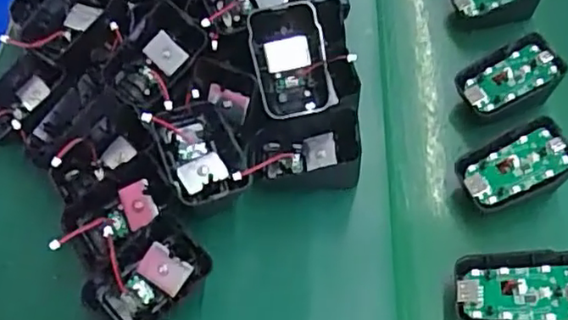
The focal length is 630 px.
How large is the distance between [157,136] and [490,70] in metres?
0.233

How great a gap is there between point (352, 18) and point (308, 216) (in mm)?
177

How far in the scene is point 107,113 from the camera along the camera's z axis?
0.409 m

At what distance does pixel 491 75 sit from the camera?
43.5 cm

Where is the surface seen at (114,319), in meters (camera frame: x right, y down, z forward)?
(-0.094, 0.088, 0.354)

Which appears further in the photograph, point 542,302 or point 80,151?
point 80,151

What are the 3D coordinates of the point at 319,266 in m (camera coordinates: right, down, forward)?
(0.021, 0.062, 0.365)

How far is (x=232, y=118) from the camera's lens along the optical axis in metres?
0.409

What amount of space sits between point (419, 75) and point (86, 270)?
267mm

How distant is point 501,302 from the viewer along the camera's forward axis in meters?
0.339

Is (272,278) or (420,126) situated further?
(420,126)

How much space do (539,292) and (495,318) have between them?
0.028 m

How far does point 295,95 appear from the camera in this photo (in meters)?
0.405

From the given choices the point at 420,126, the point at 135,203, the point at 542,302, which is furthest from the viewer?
the point at 420,126

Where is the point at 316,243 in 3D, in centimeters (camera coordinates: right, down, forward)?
(2.0, 4.9, 37.4)

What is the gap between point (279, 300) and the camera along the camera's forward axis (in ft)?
1.162

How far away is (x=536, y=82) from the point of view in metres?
0.426

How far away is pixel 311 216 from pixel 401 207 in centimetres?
6.3

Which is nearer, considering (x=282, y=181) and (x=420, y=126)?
(x=282, y=181)

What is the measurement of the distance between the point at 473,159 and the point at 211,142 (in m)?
0.167

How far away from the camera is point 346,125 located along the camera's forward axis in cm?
39.0

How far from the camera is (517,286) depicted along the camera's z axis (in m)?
0.339

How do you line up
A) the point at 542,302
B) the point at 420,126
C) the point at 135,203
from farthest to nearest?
the point at 420,126, the point at 135,203, the point at 542,302
